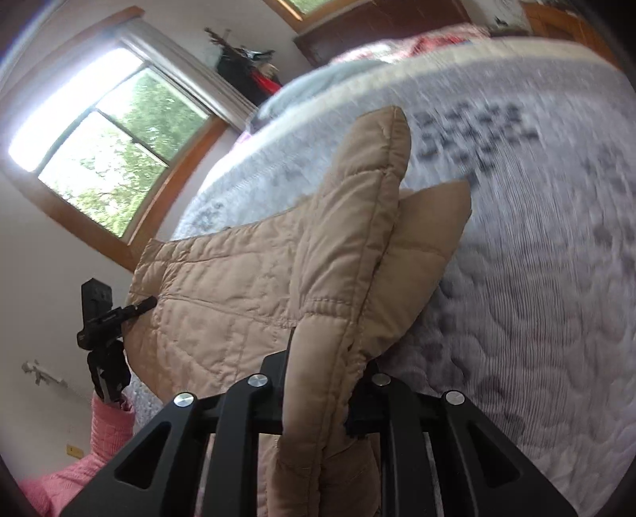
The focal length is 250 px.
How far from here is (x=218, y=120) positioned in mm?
1800

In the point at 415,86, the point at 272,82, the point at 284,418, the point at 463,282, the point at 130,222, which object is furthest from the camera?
the point at 272,82

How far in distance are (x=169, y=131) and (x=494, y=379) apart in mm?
2381

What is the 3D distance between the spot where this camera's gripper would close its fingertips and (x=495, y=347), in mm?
129

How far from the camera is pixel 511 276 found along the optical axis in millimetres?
144

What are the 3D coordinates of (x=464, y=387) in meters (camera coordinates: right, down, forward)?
(0.106, 0.084, 0.137)

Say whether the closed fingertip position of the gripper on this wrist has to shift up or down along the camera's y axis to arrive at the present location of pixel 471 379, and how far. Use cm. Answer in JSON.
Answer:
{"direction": "down", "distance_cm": 4.1}

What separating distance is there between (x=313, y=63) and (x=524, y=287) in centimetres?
304.9

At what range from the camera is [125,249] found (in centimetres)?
128.8

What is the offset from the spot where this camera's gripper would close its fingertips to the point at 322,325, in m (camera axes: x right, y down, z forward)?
(0.001, -0.019, -0.051)

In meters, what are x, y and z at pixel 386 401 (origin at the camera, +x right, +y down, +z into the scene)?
(0.022, 0.042, 0.067)

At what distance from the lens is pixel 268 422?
0.064m

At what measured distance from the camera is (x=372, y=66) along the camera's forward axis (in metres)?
0.674

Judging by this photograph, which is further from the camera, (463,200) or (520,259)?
(520,259)

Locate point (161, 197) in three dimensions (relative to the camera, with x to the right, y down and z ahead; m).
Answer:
(-1.156, -0.546, 1.487)

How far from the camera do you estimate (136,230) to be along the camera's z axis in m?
1.359

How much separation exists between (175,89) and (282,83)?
135.2 centimetres

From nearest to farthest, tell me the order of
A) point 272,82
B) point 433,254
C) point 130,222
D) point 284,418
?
point 284,418, point 433,254, point 130,222, point 272,82

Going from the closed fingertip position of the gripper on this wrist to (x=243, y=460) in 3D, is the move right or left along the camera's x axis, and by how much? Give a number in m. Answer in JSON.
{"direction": "left", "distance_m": 0.018}

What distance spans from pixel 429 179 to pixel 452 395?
0.734ft

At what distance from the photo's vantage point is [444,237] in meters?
0.103

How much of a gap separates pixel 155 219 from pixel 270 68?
1903 mm

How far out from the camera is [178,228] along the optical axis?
801 millimetres

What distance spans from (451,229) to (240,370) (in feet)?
0.613

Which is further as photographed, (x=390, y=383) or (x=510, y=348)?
(x=510, y=348)

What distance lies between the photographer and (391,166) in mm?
92

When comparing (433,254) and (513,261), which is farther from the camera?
(513,261)
